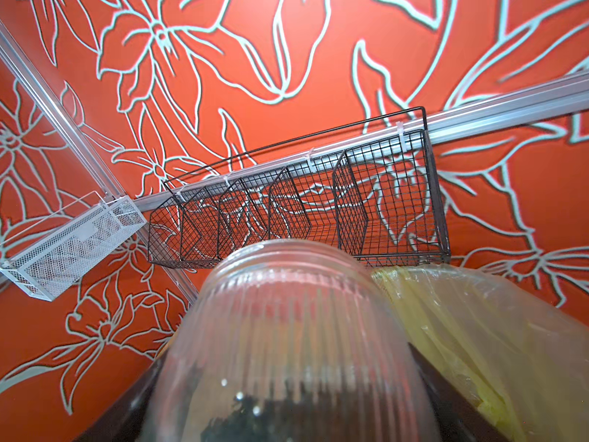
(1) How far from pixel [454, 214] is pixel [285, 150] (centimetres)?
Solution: roughly 30.0 centimetres
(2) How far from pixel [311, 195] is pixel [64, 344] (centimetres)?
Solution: roughly 72.5 centimetres
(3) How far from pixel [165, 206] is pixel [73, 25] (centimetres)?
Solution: roughly 39.1 centimetres
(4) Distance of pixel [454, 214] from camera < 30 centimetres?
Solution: No
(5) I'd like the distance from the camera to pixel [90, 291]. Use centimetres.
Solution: Roughly 68.3 centimetres from the viewpoint.
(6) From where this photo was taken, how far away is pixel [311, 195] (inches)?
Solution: Close to 19.2 inches.
